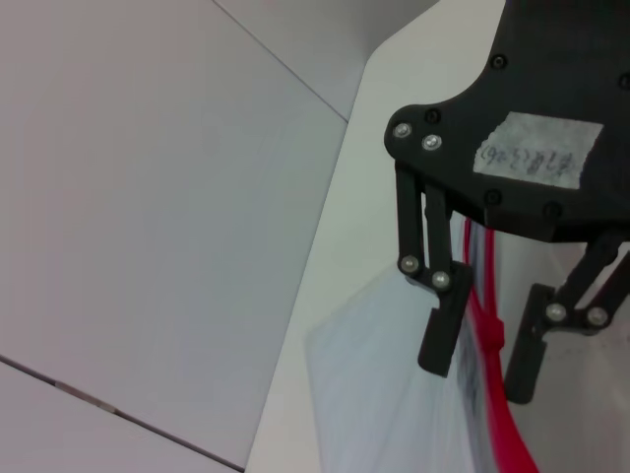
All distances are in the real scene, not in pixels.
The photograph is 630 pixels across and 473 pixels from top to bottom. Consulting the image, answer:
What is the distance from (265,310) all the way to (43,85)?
0.830 feet

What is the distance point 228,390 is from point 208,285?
0.287ft

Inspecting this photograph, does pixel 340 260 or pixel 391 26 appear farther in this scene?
pixel 391 26

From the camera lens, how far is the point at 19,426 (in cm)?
37.6

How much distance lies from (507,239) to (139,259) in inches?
10.56

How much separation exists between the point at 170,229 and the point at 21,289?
126 mm

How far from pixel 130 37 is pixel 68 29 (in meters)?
0.054

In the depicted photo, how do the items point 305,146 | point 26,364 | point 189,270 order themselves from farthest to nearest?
point 305,146, point 189,270, point 26,364

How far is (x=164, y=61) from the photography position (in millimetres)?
530

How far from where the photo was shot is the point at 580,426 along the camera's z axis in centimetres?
28.0

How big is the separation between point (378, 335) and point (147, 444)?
0.181 m

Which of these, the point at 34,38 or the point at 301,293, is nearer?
the point at 34,38

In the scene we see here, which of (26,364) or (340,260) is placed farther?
(340,260)

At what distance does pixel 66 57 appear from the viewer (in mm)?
462

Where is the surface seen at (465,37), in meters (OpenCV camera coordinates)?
(0.156, -0.201, 0.603)

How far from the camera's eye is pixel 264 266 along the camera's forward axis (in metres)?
0.551

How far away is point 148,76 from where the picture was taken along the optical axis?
51.3 centimetres

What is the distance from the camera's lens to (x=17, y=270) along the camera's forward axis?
1.303 feet

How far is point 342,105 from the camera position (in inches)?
27.79

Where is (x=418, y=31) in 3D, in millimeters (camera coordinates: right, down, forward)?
(130, -246, 713)

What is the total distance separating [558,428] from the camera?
0.288m

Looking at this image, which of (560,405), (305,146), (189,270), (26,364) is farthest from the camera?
(305,146)

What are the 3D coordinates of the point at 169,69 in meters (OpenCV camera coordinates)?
(-0.122, -0.150, 0.532)
